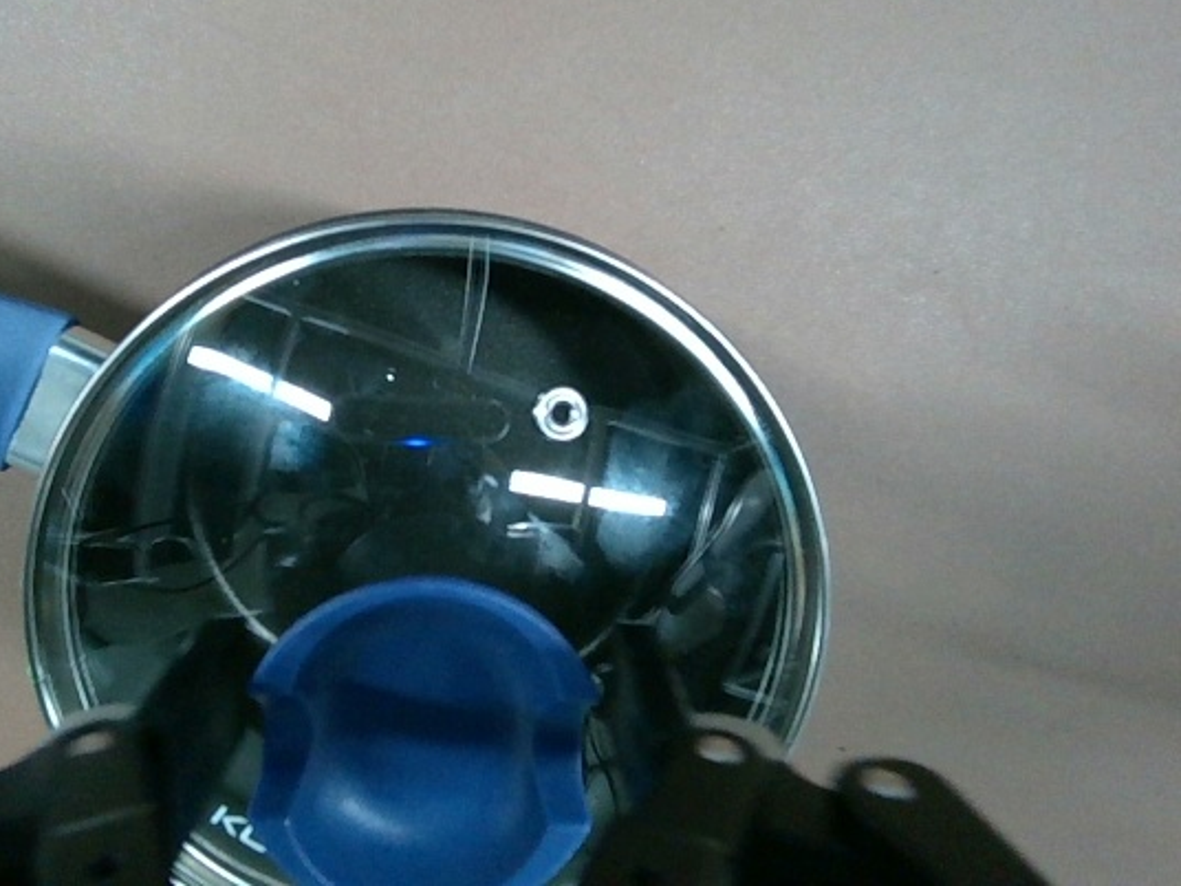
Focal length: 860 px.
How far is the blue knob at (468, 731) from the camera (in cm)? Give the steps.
Actual size ≈ 5.2 cm
Edge pixels: (263, 731), (582, 731)
Apparent size = 582 − 263 = 319 px
Depth = focal length × actual size ÷ apparent size = 860 × 5.2 ÷ 319 = 14.0 cm
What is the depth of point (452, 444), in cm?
17.9
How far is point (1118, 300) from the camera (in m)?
0.263
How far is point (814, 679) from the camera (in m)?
0.183
